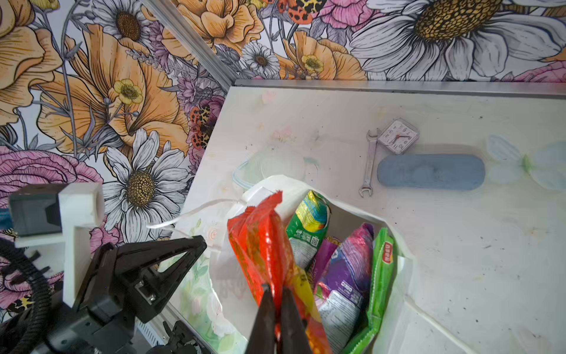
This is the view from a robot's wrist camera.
> I'm about to grab the blue-grey oval case. How wide is it? Answer in cm.
roughly 5.8 centimeters
> how far between the blue-grey oval case at (443, 171) and the small square clock at (399, 134)
Answer in cm.
roughly 10.2 centimeters
> What's the depth of the blue-grey oval case in this frame? Answer in cm.
roughly 34.9 centimeters
